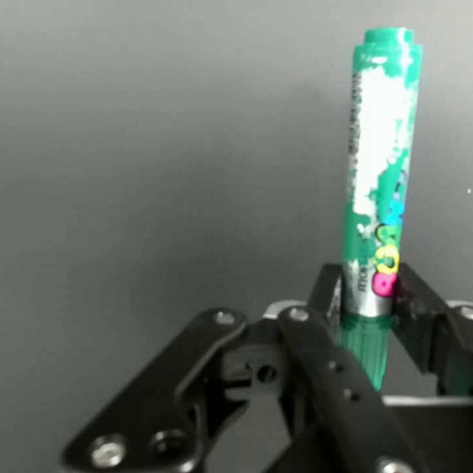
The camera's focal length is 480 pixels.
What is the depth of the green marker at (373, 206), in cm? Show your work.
Real size ≈ 1.7 cm
Edges: (346, 205), (404, 209)
Size in the image = √((404 − 346)² + (209 − 205)²) = 58 px
Distance from the camera = focal length × real size / size in the image = 480 × 1.7 / 58 = 14.1 cm
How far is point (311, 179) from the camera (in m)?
0.204
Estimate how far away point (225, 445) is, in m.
0.095
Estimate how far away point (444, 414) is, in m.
0.092
